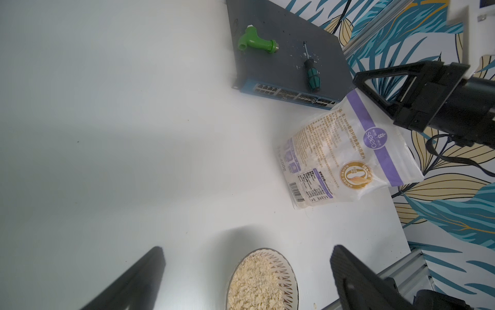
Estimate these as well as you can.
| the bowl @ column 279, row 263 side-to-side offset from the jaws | right: 5.0 cm |
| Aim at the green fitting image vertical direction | up |
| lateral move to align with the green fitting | right: 0.7 cm |
